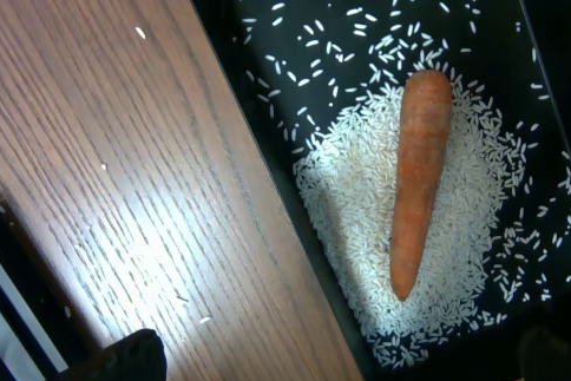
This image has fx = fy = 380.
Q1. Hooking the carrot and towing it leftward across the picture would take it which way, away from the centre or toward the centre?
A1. Toward the centre

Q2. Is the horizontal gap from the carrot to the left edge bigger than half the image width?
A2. Yes

